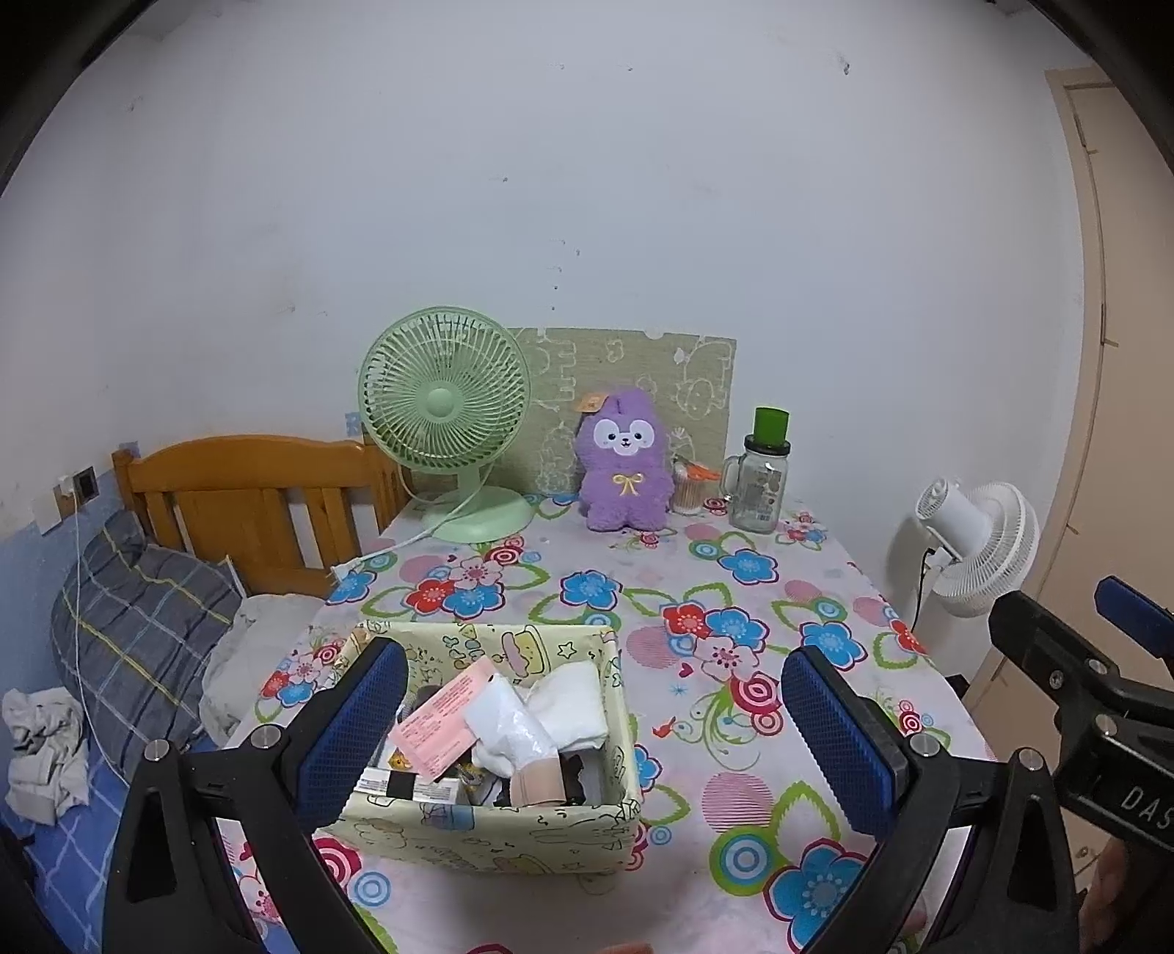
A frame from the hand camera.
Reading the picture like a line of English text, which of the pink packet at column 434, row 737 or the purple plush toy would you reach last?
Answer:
the purple plush toy
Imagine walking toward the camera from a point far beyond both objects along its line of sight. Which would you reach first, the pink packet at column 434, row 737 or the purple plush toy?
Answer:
the purple plush toy
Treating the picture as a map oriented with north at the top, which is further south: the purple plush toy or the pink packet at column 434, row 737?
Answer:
the pink packet
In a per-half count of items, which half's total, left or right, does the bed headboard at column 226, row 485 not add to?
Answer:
right
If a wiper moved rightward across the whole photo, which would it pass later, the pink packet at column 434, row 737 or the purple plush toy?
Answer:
the purple plush toy
